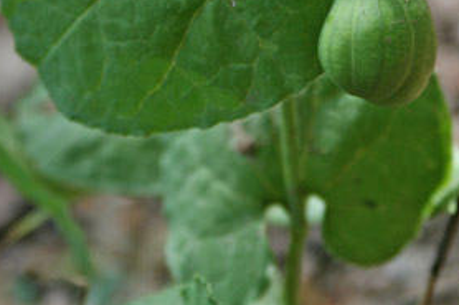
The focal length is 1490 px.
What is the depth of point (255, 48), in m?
0.162
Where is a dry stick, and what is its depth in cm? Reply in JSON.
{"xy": [435, 279], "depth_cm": 17.8}
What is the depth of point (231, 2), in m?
0.163
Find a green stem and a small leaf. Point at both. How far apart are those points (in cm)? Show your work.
Green stem: pixel (294, 261), depth ≈ 18.0 cm
Small leaf: pixel (377, 170), depth ≈ 18.2 cm
Gap across the image ≈ 1.5 cm
Depth gap = 18.2 - 18.0 = 0.2 cm
Straight-line distance = √(gap across the image² + depth gap²) = √(1.5² + 0.2²) = 1.5 cm
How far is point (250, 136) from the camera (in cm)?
18.8
